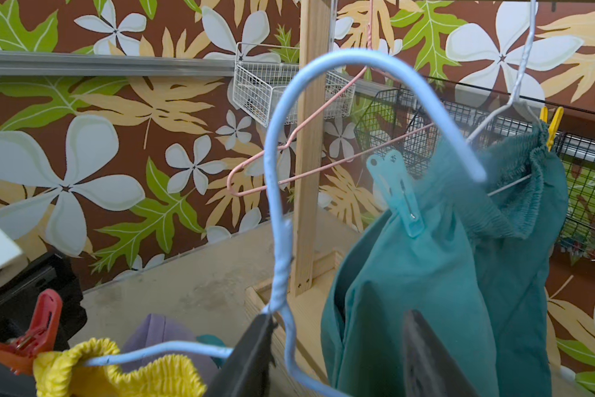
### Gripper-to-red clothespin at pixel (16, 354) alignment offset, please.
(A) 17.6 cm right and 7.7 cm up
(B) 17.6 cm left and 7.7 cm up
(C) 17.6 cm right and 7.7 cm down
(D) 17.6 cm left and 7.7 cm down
D

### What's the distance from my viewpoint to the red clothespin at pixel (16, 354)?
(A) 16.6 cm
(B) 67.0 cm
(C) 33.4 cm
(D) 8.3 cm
A

